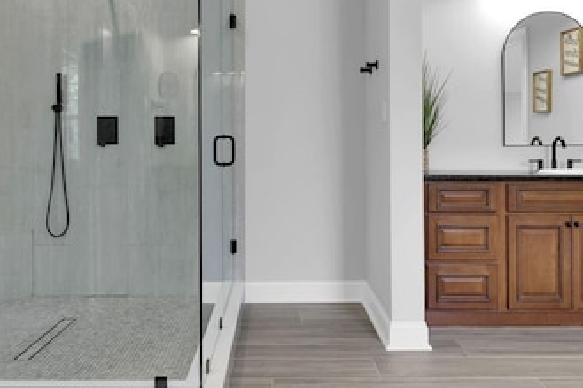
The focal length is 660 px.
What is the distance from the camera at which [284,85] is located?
4.16m

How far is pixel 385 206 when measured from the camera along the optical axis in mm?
3342

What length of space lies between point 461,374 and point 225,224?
1416mm

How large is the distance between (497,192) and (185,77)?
1.96 m

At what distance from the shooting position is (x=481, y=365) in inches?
118

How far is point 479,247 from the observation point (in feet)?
11.8

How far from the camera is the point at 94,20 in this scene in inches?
90.2

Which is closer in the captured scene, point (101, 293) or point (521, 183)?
point (101, 293)

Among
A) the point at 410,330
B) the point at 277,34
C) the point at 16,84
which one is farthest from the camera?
the point at 277,34

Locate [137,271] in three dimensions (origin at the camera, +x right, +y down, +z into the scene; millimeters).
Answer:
(-556, 278, 2370)

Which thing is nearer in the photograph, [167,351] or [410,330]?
[167,351]

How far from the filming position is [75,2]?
2.27 metres

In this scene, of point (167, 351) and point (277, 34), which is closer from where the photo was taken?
point (167, 351)

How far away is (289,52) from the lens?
13.6ft

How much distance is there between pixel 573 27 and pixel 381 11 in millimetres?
1522

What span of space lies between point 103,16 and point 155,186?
2.10 ft

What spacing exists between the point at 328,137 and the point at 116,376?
7.51 ft

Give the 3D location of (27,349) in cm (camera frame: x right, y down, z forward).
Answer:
(-93, 54, 231)

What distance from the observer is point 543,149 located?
4.20 metres

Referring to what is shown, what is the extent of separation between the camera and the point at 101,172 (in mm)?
2313

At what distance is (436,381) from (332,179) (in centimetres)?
170

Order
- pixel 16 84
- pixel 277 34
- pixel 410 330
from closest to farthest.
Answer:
pixel 16 84 → pixel 410 330 → pixel 277 34

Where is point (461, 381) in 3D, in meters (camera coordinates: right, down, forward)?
(0.69, 0.76, 2.78)
